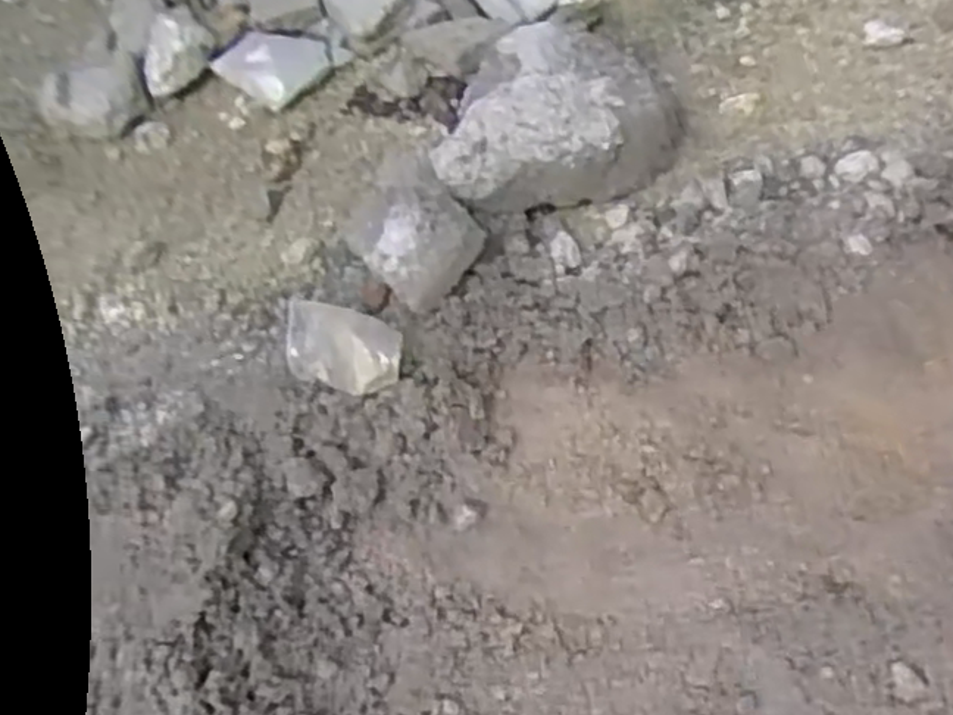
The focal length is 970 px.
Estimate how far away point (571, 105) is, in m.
0.833
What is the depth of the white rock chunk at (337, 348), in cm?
77.5
